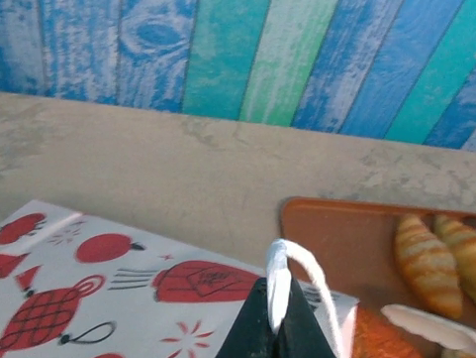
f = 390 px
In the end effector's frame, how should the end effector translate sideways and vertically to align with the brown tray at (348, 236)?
3.8 inches right, 9.6 inches down
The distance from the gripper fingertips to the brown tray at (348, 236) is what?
16.9 inches
